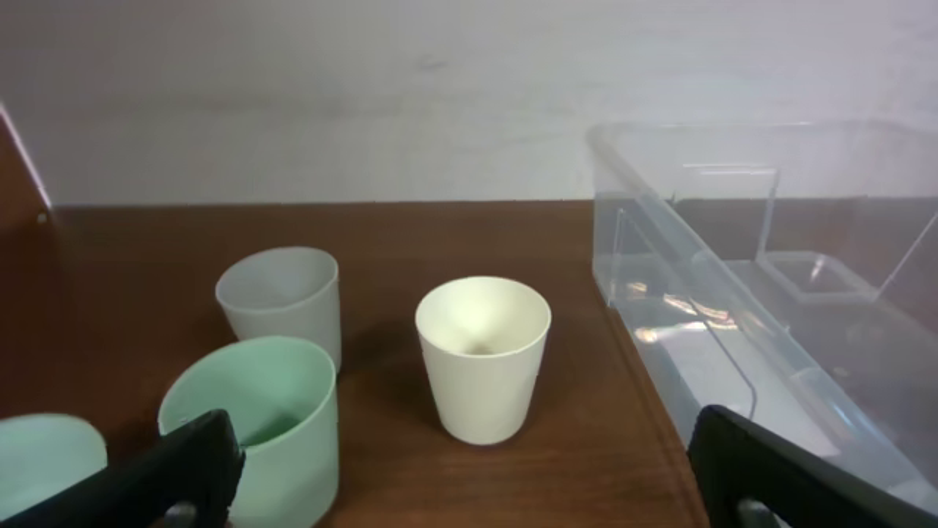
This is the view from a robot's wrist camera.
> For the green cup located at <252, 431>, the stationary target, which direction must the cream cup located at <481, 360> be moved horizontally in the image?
Left
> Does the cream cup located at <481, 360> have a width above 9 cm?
No
